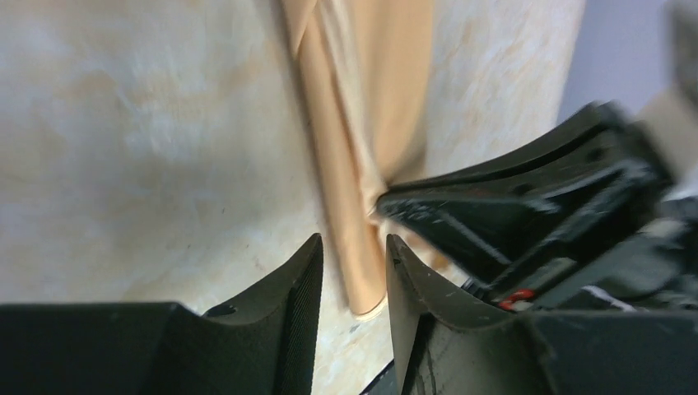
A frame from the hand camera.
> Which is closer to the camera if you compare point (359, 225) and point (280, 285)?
point (280, 285)
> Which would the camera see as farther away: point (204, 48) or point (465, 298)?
point (204, 48)
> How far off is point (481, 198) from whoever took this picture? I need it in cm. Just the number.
17.7
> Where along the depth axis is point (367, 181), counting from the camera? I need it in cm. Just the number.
19.5
